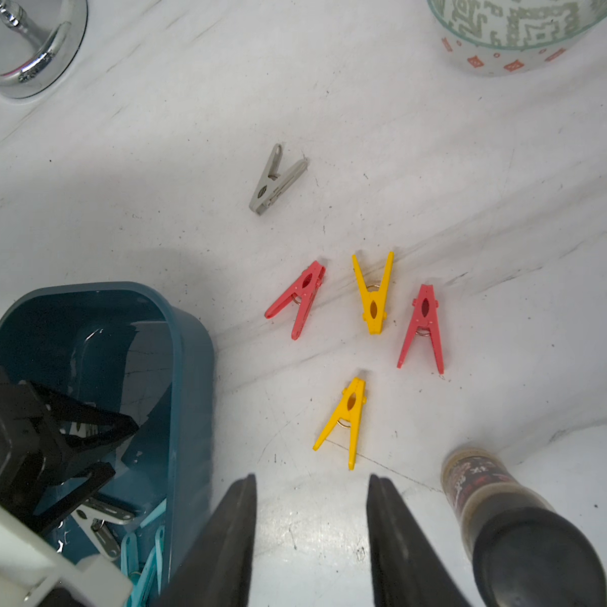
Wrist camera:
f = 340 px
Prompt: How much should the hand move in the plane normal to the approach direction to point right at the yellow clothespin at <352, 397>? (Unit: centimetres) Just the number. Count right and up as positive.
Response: 2.5, -7.2

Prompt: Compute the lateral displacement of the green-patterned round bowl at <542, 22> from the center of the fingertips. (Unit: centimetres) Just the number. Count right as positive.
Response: 15.9

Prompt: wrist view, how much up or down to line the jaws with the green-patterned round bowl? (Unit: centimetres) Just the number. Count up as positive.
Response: 14.7

